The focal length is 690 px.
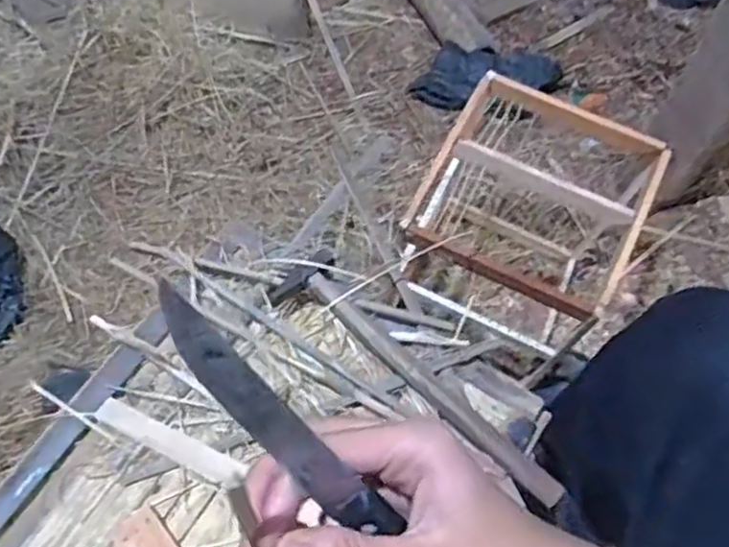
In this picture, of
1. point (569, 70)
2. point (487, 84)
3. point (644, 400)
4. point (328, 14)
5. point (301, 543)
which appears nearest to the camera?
point (301, 543)

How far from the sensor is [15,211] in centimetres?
108.3

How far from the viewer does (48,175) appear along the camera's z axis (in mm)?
1114

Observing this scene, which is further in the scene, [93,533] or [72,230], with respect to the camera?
[72,230]

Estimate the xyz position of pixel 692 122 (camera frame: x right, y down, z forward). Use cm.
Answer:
(40.9, -18.9, 87.1)

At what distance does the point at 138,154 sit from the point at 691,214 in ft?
2.85

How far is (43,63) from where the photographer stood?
1106mm

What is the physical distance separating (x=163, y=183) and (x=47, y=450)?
632 millimetres

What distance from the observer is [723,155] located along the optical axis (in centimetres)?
108.5

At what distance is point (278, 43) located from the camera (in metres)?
1.27

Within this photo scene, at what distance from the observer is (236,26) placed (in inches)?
49.45

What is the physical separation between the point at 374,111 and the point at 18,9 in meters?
0.65

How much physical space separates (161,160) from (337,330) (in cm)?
64.4

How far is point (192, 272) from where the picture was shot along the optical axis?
625 mm

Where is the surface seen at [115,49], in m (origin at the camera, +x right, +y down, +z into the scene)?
(-0.415, -0.373, 1.128)

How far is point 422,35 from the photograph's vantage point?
1.33 metres

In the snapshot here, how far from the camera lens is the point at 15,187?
1.10 m

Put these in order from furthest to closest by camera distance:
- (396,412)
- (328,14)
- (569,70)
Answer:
1. (328,14)
2. (569,70)
3. (396,412)

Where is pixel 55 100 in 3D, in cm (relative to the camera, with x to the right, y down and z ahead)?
(-50.7, -28.3, 111.0)

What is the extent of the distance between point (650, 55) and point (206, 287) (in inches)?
39.76

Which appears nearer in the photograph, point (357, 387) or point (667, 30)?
point (357, 387)

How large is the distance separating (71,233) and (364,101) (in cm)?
55.0

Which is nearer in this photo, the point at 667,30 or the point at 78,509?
the point at 78,509
